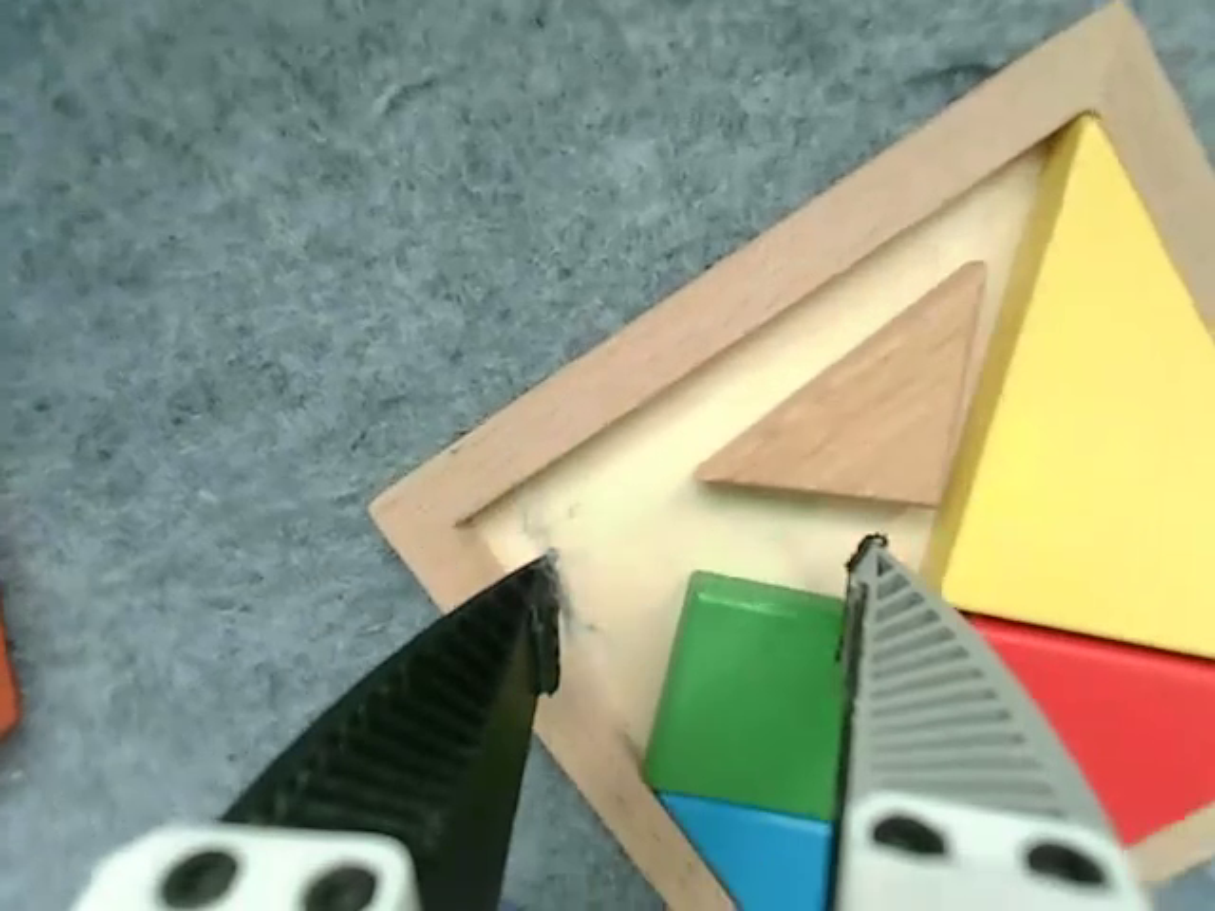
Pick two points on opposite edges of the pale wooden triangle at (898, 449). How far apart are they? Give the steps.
Actual size ≈ 2.6 cm
Opposite edges: (833, 362), (938, 502)
Size in pixels = √((938 − 833)² + (502 − 362)²) = 175 px
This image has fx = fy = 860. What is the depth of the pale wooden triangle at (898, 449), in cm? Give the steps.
Depth = focal length × actual size ÷ size in pixels = 860 × 2.6 ÷ 175 = 12.8 cm
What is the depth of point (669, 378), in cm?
12.1
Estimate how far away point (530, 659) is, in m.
0.118
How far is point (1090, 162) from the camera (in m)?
0.112
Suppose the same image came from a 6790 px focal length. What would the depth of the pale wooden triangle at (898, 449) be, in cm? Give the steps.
Depth = focal length × actual size ÷ size in pixels = 6790 × 2.6 ÷ 175 = 100.9 cm
